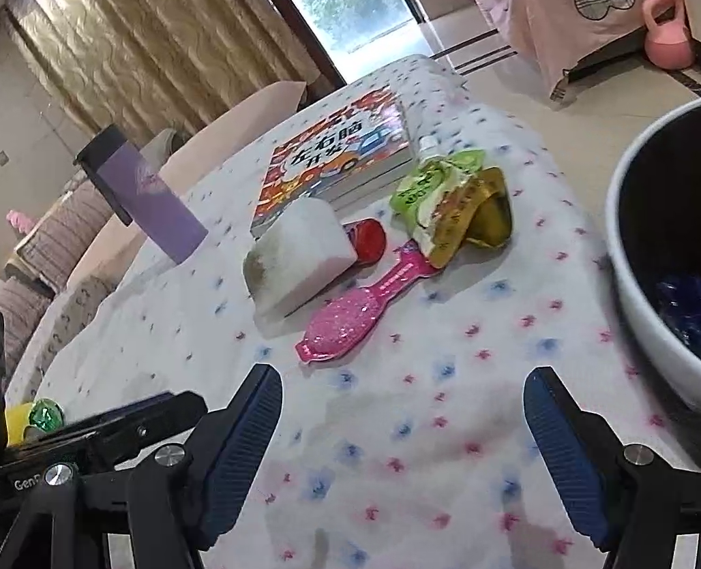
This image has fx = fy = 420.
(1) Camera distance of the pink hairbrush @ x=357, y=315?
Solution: 24.3 centimeters
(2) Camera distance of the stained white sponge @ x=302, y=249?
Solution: 26.4 centimeters
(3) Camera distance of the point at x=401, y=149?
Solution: 31.7 centimeters
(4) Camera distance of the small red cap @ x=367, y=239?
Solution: 28.1 centimeters
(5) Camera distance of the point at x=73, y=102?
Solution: 221.4 centimeters
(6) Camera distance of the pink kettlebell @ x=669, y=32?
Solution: 83.1 centimeters
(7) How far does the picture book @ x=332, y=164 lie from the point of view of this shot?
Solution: 37.2 centimeters
